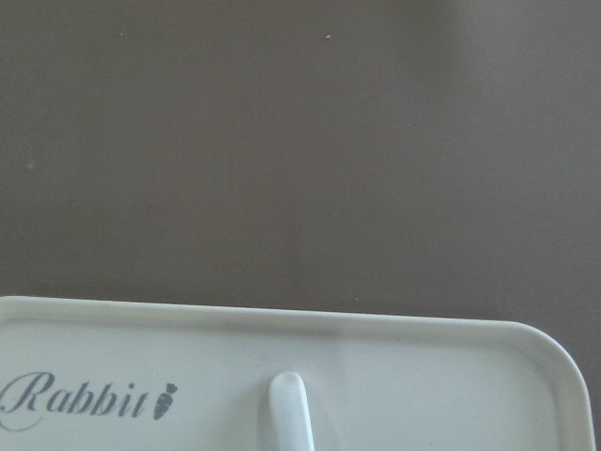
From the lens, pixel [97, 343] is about 21.8 cm away.
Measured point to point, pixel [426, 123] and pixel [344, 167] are 5.5 cm apart.
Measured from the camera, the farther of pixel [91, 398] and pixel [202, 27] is pixel [202, 27].
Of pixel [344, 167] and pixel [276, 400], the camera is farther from pixel [344, 167].
